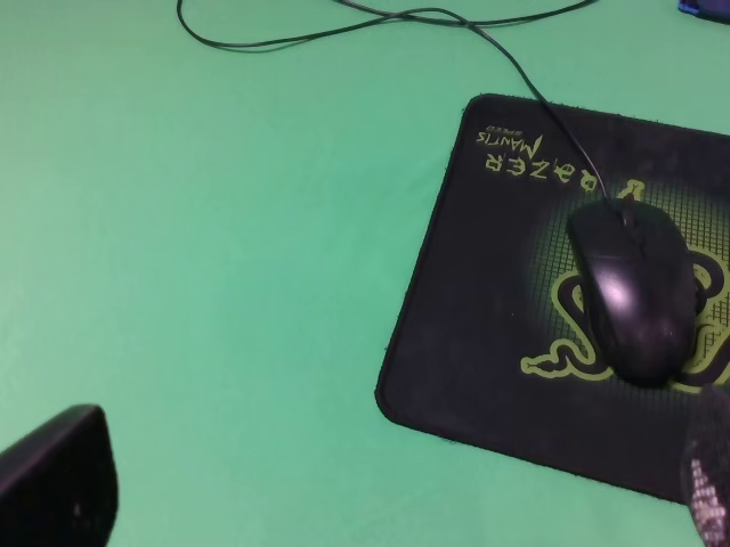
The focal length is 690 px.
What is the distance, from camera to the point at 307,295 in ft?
1.331

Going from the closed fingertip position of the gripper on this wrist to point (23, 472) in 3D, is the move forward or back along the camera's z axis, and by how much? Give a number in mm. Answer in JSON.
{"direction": "back", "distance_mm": 33}

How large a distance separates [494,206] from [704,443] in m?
0.322

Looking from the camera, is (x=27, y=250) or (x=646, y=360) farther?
(x=27, y=250)

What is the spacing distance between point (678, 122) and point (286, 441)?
33.2 centimetres

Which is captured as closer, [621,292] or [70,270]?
[621,292]

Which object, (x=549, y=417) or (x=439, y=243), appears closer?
(x=549, y=417)

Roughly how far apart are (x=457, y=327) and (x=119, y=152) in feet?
0.850

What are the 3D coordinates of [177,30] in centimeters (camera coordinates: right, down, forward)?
(-14.8, -18.9, 53.4)

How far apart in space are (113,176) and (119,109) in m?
0.061

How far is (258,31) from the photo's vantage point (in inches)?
20.89

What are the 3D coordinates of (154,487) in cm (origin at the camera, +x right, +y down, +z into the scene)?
(-10.9, 10.5, 35.0)

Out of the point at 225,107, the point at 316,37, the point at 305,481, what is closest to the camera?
the point at 305,481

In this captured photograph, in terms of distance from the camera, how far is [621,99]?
482mm

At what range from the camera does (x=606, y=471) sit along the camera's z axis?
1.134 ft

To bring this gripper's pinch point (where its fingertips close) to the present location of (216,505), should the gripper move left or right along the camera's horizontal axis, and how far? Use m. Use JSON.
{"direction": "left", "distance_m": 0.080}

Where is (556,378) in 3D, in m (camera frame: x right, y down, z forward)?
(0.099, 0.054, 0.371)

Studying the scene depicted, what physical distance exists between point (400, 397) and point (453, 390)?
0.028m

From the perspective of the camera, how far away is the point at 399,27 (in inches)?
20.82

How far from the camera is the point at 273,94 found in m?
0.495

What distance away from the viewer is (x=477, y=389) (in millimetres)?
369

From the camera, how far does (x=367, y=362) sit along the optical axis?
1.253 feet

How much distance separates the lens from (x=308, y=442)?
35.9 cm

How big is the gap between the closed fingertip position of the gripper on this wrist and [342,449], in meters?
0.241

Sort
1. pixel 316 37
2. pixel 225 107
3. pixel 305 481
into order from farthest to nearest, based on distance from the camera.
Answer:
pixel 316 37 > pixel 225 107 > pixel 305 481

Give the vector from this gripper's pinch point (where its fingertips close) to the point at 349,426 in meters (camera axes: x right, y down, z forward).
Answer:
(-0.015, 0.048, 0.239)

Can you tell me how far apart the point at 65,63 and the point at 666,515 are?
49.3 cm
